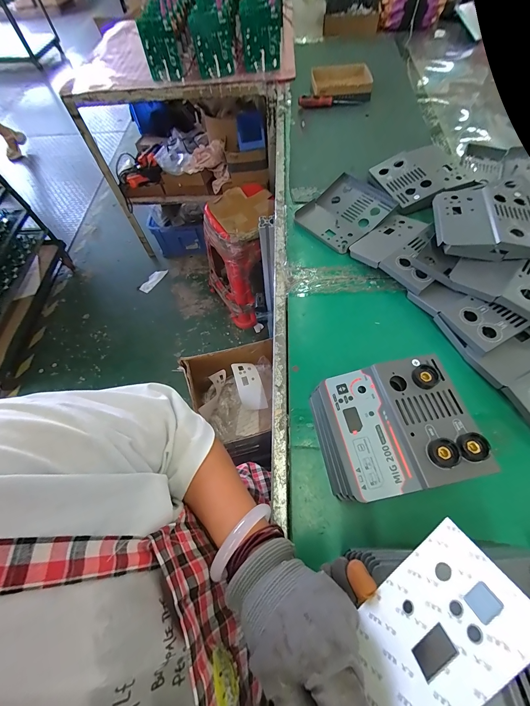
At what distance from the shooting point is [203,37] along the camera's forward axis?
3.130 feet

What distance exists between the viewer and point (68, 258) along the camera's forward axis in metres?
1.65

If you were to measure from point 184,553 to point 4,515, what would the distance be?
12.9cm

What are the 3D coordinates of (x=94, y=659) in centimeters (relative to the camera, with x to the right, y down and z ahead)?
(-9.3, 16.8, 15.4)

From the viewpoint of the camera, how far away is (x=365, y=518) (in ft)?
1.21

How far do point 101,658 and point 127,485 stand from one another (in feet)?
0.30

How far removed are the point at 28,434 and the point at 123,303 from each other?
157.9 cm

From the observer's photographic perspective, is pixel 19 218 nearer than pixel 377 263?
No

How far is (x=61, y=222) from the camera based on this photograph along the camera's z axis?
1.83 m

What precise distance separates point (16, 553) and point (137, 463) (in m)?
0.09

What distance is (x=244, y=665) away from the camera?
8.84 inches

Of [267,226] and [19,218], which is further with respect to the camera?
[19,218]

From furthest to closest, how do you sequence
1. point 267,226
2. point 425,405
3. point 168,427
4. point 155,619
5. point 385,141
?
point 385,141 > point 267,226 > point 425,405 > point 168,427 > point 155,619

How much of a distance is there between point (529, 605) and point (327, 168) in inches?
38.61

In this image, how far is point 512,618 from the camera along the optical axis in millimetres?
148

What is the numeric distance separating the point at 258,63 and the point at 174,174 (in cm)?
53.6

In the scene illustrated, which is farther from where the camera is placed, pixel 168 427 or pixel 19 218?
pixel 19 218

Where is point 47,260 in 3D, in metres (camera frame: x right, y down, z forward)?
(-1.188, -0.505, 1.540)

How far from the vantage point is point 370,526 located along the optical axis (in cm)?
36.5

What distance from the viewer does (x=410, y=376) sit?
1.221ft

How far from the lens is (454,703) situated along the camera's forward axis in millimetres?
143

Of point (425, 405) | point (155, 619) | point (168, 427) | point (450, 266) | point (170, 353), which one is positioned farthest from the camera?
point (170, 353)

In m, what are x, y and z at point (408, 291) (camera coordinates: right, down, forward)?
(0.259, -0.111, 0.508)
